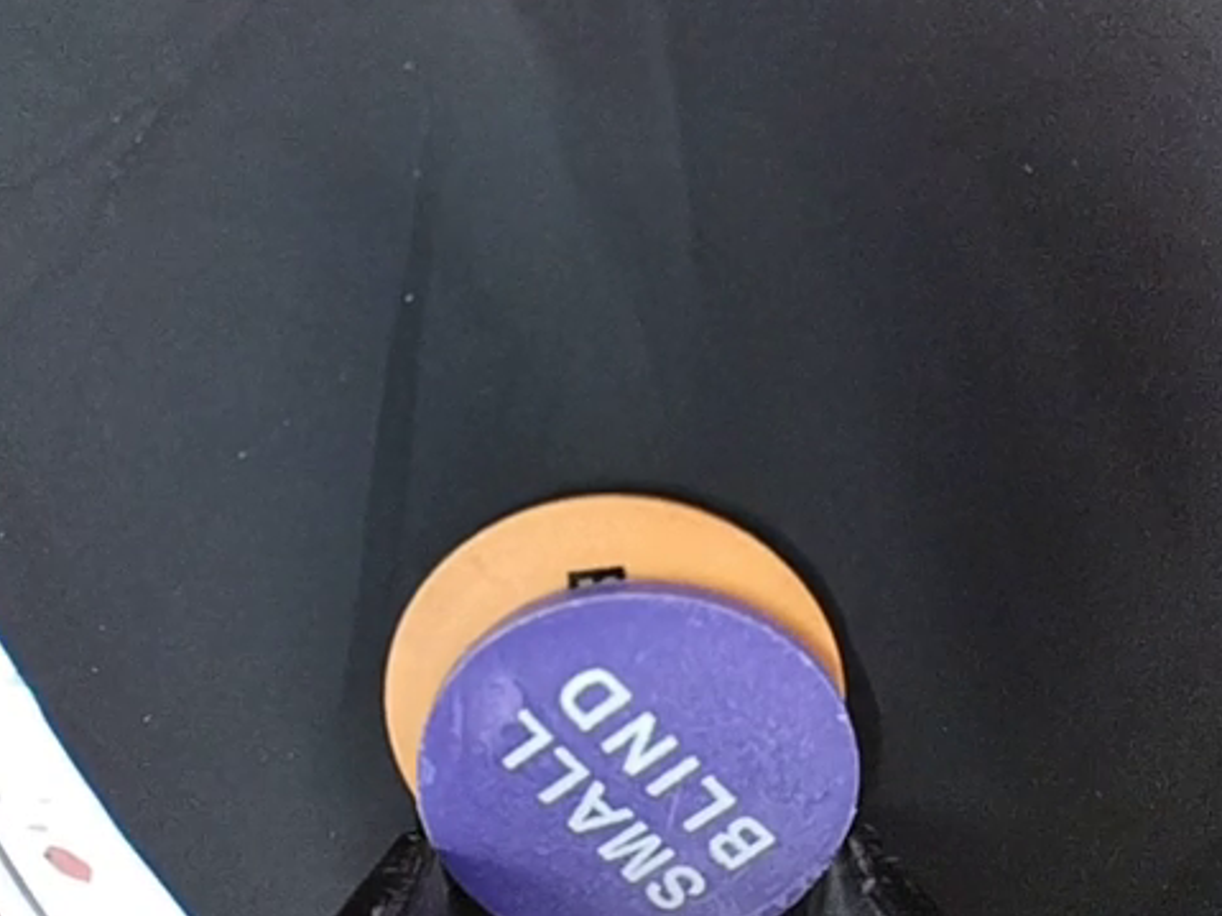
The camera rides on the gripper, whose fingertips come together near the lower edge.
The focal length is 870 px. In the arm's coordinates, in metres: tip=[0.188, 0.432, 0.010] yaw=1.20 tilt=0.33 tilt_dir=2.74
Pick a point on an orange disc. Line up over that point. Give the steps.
Orange disc: at (588, 539)
Where the gripper would land: (636, 871)
Error right in the image ≈ -0.003 m
Error up in the image ≈ 0.042 m
Image right, in the arm's axes = (cos(yaw), sin(yaw)) = (cos(1.20), sin(1.20)) = (0.362, 0.932)
Image up, in the arm's axes = (-sin(yaw), cos(yaw)) = (-0.932, 0.362)
Move = error right * image right + error up * image up = -0.003 * (0.362, 0.932) + 0.042 * (-0.932, 0.362) = (-0.040, 0.012) m
Goal = tip + move = (0.188, 0.432) + (-0.040, 0.012) = (0.148, 0.444) m
Distance to move = sqrt((-0.040)^2 + 0.012^2) = 0.042 m
Already lined up (within 0.02 m)? 0.042 >= 0.02, so no
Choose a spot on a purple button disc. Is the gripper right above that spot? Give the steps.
Purple button disc: at (639, 756)
Where the gripper would land: (636, 871)
Error right in the image ≈ 0.000 m
Error up in the image ≈ 0.024 m
Image right, in the arm's axes = (cos(yaw), sin(yaw)) = (cos(1.20), sin(1.20)) = (0.362, 0.932)
Image up, in the arm's axes = (-sin(yaw), cos(yaw)) = (-0.932, 0.362)
Move = error right * image right + error up * image up = 0.000 * (0.362, 0.932) + 0.024 * (-0.932, 0.362) = (-0.022, 0.009) m
Goal = tip + move = (0.188, 0.432) + (-0.022, 0.009) = (0.166, 0.441) m
Distance to move = sqrt((-0.022)^2 + 0.009^2) = 0.024 m
Lined up (within 0.02 m)? 0.024 >= 0.02, so no
